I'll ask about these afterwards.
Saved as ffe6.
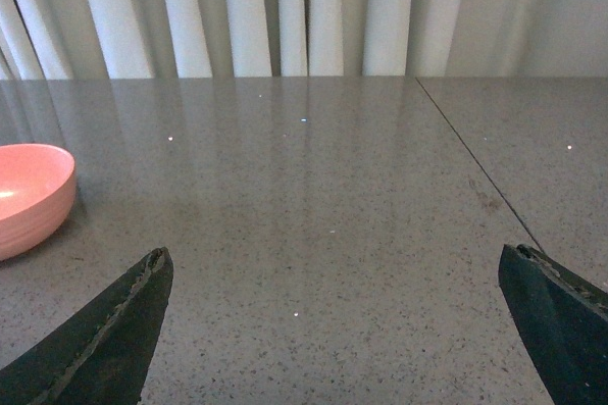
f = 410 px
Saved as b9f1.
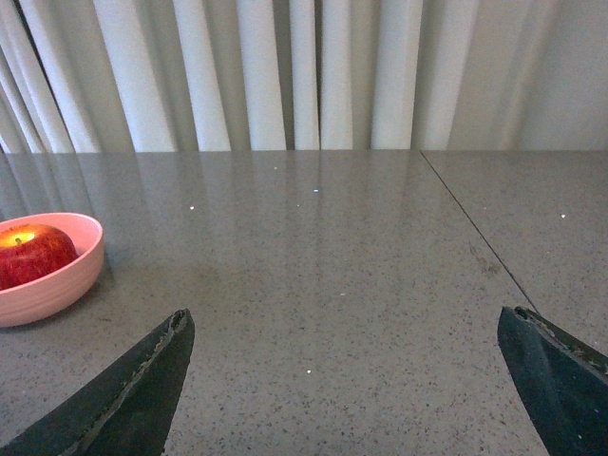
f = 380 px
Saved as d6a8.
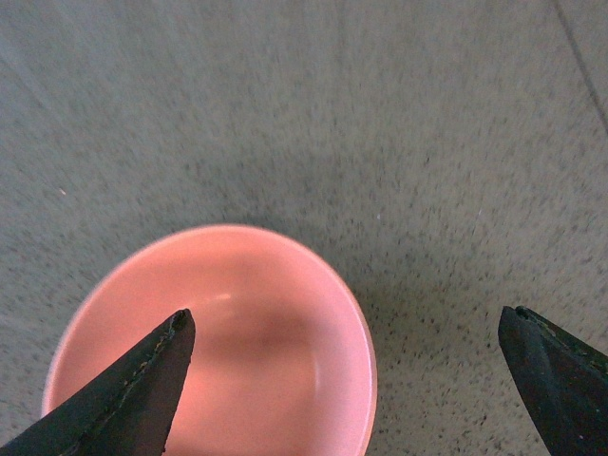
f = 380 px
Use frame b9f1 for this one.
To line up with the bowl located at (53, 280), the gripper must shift left.
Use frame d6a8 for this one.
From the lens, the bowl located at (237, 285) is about 8 in away.
